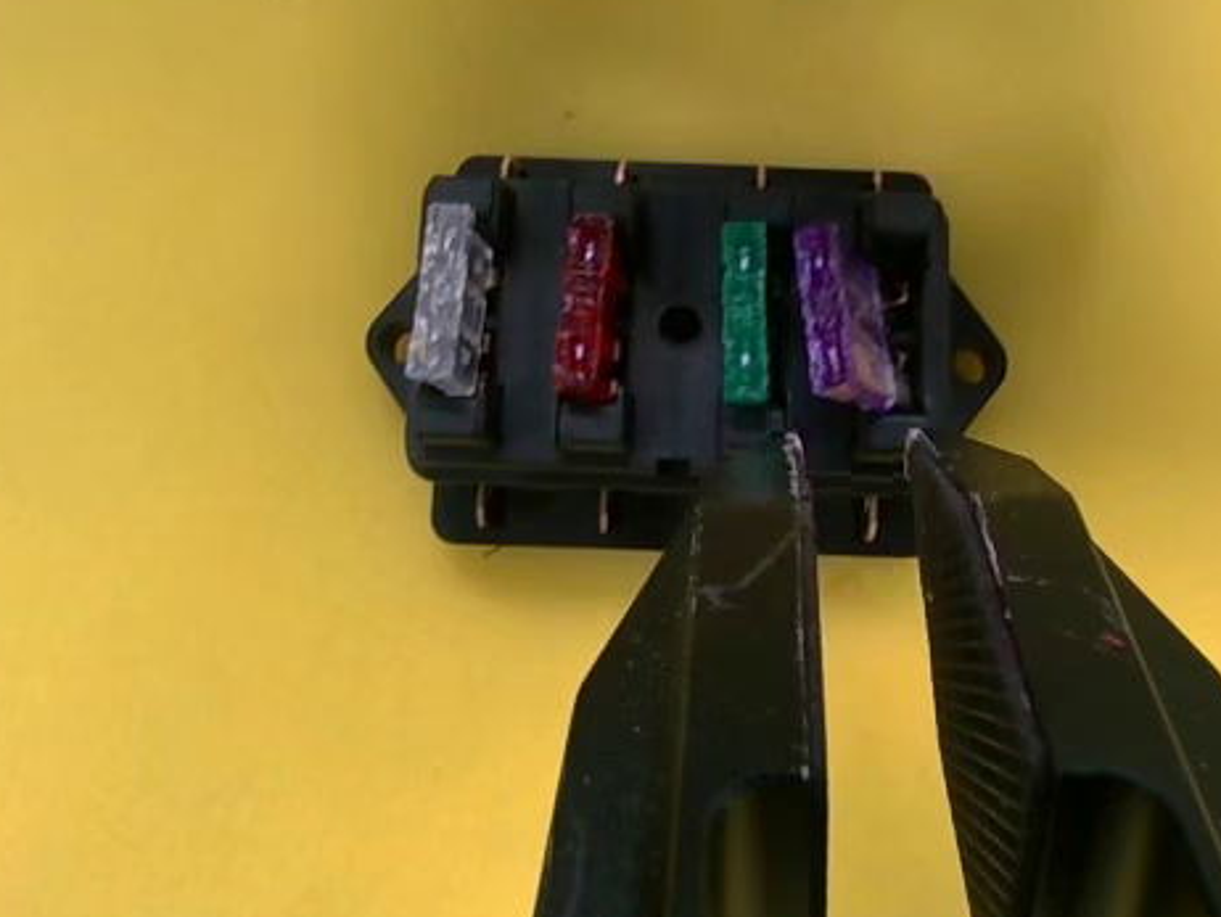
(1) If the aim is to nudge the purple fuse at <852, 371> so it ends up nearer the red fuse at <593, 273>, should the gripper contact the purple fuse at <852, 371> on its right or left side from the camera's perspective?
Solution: Right
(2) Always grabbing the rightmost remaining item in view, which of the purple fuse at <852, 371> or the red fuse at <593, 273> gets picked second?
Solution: The red fuse
